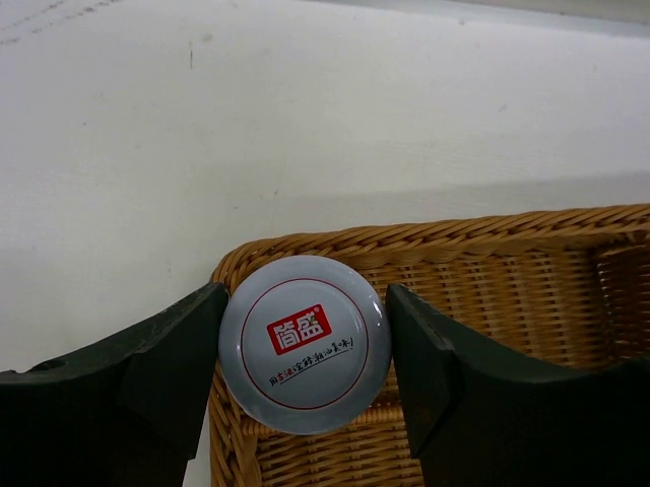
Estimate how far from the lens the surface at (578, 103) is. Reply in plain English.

The depth of the surface at (578, 103) is 32.4 centimeters.

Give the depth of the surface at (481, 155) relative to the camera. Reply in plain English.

The distance between the lens and the surface at (481, 155) is 31.1 centimeters.

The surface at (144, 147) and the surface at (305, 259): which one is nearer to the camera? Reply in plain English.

Measured from the camera, the closer of the surface at (144, 147) and the surface at (305, 259) is the surface at (305, 259).

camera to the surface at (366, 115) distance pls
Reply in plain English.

The surface at (366, 115) sits 31.5 centimeters from the camera.

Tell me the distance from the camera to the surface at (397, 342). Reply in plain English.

The depth of the surface at (397, 342) is 12.9 centimeters.

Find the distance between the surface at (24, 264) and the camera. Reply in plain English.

Along the camera's viewing axis, the surface at (24, 264) is 28.3 centimeters out.

